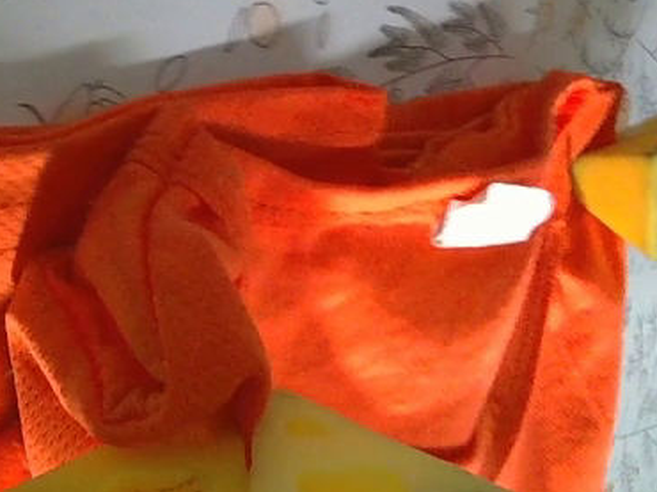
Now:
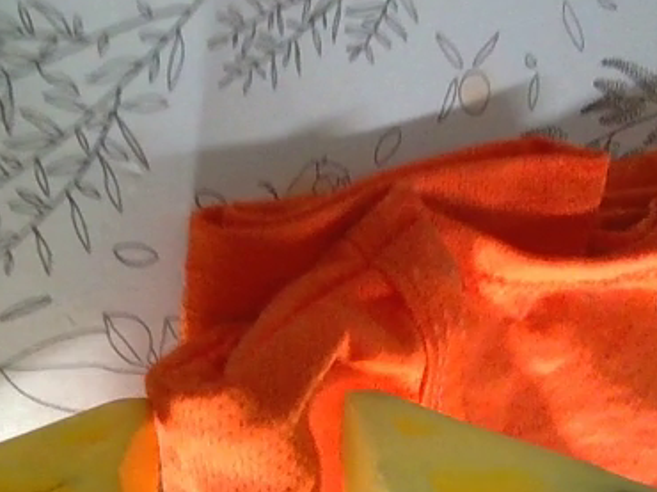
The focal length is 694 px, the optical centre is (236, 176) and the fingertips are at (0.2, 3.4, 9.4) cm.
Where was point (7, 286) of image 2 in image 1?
out of view
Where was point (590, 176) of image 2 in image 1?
[368, 111]
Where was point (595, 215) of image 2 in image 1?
[374, 151]
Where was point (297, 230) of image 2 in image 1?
[70, 154]
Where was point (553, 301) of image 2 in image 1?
[334, 234]
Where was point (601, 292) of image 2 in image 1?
[380, 226]
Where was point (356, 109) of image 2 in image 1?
[135, 29]
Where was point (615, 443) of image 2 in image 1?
[394, 372]
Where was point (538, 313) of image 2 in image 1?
[321, 247]
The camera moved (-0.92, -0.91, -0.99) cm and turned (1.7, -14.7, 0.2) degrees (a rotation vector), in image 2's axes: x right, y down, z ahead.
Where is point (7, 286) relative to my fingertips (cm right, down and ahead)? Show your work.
In image 1: out of view, so can't triangulate
Depth: about 10.3 cm
Right of the camera = (x - centre x) * depth / focal length = (7 - 236) * 10.3 / 694 = -3.4 cm
Down from the camera = (y - centre y) * depth / focal length = (286 - 176) * 10.3 / 694 = 1.6 cm
Offset = (right, down, depth) - fingertips = (-3.4, 1.6, 10.3) - (0.2, 3.4, 9.4) = (-3.6, -1.8, 0.9) cm
If I closed now, would that point be between the fingertips? no
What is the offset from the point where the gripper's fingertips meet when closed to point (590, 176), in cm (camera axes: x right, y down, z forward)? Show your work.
In image 1: (368, 111)
Lens distortion: small
Without the rotation = (368, 111) rotated by (-1.7, 14.7, -0.2) degrees = (566, 126)
Disparity in y = 126 - 176 = -50 px
Pixels from centre = 126 - 176 = -50 px
Depth = (focal length * move down - pixels from centre * move ahead) / disparity = (694 * (-0.91) - (-50) * (-0.99)) / (-50) = (-631.54 - 49.5) / (-50) = -681.04 / (-50) = 13.6 cm
Right of the camera = (x - centre x) * depth / focal length = (590 - 236) * 13.6 / 694 = 6.9 cm
Down from the camera = (y - centre y) * depth / focal length = (176 - 176) * 13.6 / 694 = 0.0 cm
Offset = (right, down, depth) - fingertips = (6.9, 0.0, 13.6) - (0.2, 3.4, 9.4) = (6.7, -3.4, 4.2) cm
If I closed now, would that point be between the fingertips? no
